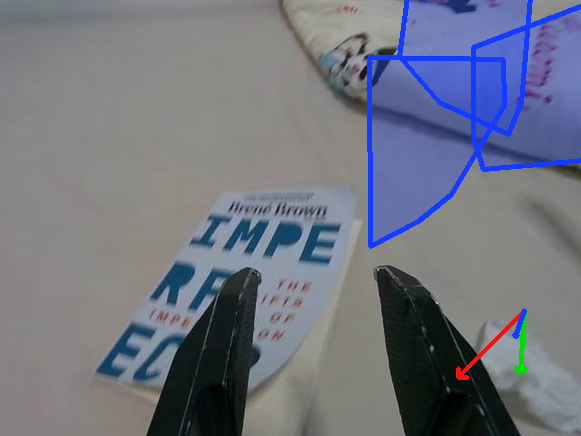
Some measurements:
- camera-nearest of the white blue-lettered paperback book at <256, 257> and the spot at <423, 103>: white blue-lettered paperback book at <256, 257>
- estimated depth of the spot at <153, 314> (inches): 11
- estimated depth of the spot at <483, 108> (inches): 16
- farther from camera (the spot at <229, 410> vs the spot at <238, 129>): spot at <238, 129>
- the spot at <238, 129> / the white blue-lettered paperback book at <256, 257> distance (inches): 9
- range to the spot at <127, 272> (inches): 12
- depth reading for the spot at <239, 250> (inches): 12
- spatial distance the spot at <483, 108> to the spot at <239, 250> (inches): 12
